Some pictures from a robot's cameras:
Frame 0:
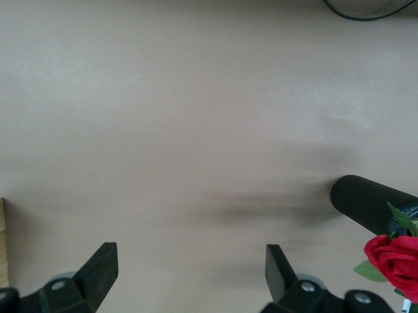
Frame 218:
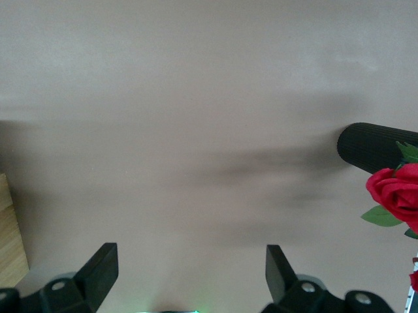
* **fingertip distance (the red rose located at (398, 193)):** 19.5 centimeters
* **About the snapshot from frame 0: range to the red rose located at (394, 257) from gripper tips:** 21.7 centimeters
